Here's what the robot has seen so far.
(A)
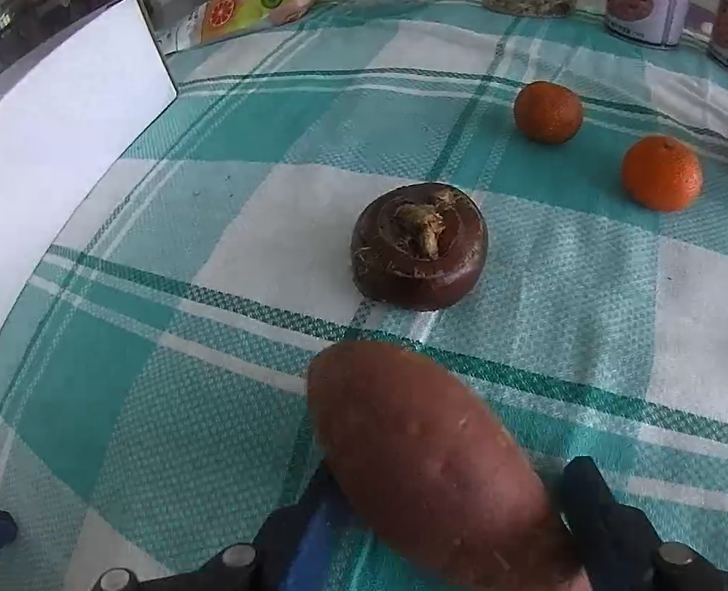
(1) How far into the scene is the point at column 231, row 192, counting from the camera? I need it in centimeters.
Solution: 21.4 cm
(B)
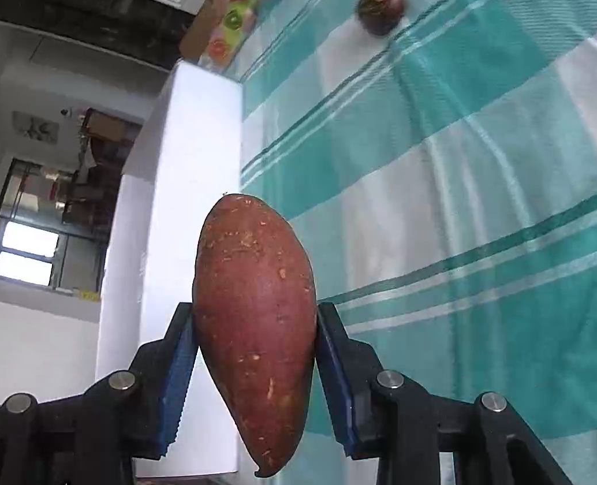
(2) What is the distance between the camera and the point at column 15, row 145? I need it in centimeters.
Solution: 401.2 cm
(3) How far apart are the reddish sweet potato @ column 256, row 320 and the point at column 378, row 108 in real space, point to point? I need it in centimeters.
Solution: 20.4 cm
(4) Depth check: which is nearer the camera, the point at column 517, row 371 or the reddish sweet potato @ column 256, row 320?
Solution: The reddish sweet potato @ column 256, row 320
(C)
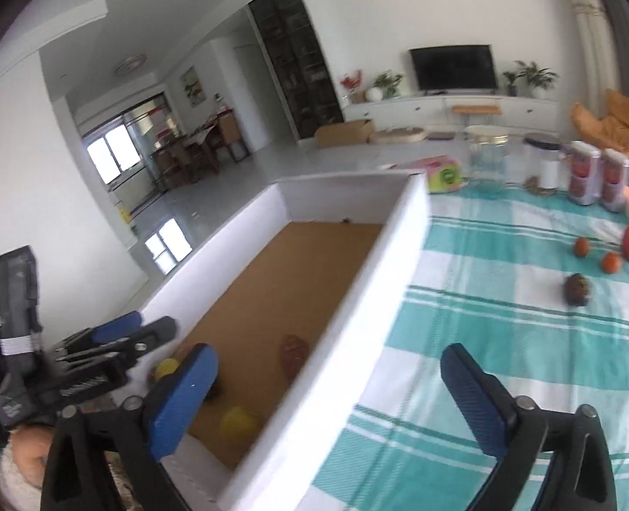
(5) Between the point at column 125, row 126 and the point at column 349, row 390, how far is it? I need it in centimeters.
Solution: 575.3 cm
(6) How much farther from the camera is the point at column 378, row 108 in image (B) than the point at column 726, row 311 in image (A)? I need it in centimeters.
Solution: 12.3 cm
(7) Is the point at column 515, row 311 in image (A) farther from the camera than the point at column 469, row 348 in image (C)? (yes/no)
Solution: No
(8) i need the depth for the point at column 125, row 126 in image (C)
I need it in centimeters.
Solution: 374.5 cm
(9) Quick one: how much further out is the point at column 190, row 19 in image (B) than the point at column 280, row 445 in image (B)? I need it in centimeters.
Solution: 258.4 cm
